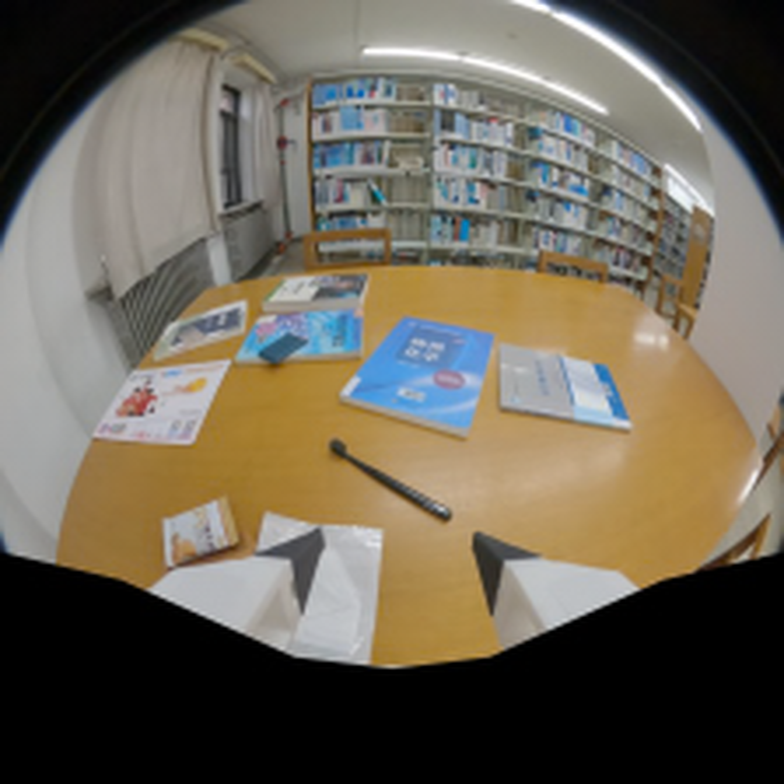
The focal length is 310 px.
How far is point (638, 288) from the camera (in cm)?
271.3
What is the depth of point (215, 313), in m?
0.717
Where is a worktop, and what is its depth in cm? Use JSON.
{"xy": [579, 491], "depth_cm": 34.2}
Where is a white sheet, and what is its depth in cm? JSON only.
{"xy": [344, 586], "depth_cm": 26.0}
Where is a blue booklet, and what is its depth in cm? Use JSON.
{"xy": [421, 372], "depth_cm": 51.1}
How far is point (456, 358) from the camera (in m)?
0.543
